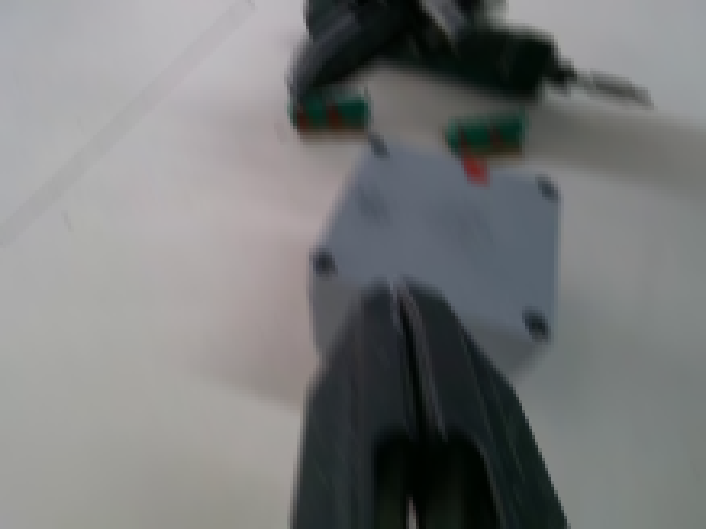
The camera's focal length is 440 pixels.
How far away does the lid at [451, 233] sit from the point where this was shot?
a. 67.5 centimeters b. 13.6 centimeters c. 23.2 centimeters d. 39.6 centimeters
b. 13.6 centimeters

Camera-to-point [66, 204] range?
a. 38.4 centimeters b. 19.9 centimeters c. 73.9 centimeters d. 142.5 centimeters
b. 19.9 centimeters

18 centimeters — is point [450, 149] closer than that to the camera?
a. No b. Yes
a. No

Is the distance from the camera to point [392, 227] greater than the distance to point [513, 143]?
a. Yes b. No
b. No

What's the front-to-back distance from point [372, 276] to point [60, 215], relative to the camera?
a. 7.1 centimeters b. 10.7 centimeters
a. 7.1 centimeters

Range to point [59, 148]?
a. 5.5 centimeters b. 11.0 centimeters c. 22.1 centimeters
c. 22.1 centimeters

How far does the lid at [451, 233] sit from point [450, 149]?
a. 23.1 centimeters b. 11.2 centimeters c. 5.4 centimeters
b. 11.2 centimeters

